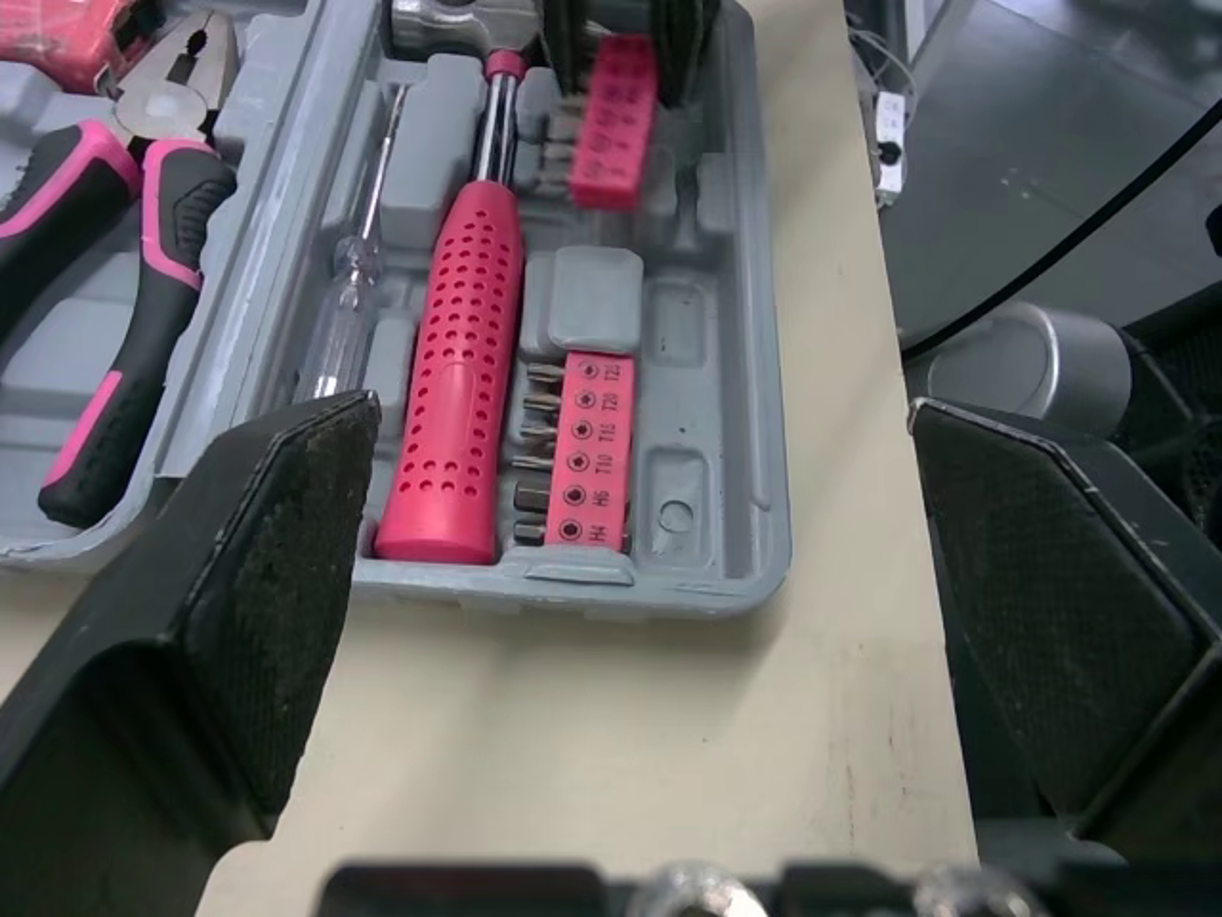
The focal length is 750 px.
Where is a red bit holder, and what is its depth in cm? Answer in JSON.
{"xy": [587, 507], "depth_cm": 15.9}
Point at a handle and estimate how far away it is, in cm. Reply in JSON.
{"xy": [188, 182], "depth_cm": 17.5}
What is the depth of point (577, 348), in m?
0.175
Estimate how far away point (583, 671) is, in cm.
15.5
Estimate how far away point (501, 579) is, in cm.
14.6
